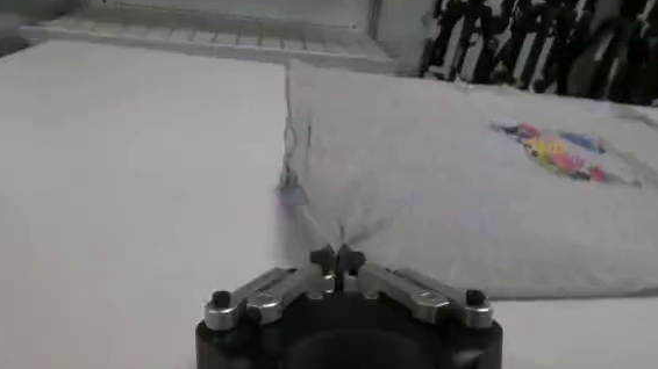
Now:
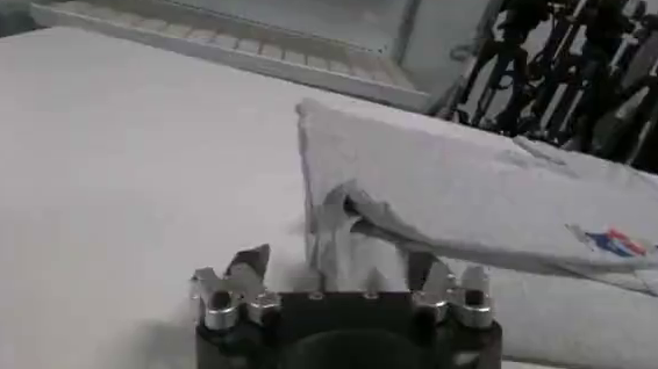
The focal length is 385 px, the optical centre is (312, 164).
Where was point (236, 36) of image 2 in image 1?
[214, 31]
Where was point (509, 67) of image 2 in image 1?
[477, 25]
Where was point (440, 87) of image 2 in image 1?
[412, 53]
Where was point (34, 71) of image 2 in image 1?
[39, 80]
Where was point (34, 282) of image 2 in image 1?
[73, 220]
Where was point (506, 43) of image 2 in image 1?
[470, 2]
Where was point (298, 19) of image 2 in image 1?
[271, 7]
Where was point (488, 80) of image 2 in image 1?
[459, 40]
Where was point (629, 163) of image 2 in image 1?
[606, 98]
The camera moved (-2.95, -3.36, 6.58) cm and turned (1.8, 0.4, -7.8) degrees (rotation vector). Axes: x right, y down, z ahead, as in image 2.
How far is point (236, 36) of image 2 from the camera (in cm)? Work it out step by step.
In image 1: (214, 31)
Lens distortion: small
Without the rotation = (214, 31) rotated by (-1.8, -0.4, 7.8) degrees = (230, 32)
Parallax in x = 230 - 236 = -6 px, too small to triangulate
Depth by eye: about 99.6 cm
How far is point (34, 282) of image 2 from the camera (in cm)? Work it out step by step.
In image 1: (73, 220)
Lens distortion: small
Without the rotation = (73, 220) rotated by (-1.8, -0.4, 7.8) degrees = (62, 199)
Parallax in y = 199 - 282 = -83 px
Pixels from centre = 199 - 164 = 35 px
Depth = (focal length * move down - pixels from centre * move ahead) / parallax = (385 * (-3.36) - 35 * 6.58) / (-83) = (-1293.6 - 230.3) / (-83) = -1523.9 / (-83) = 18.4 cm
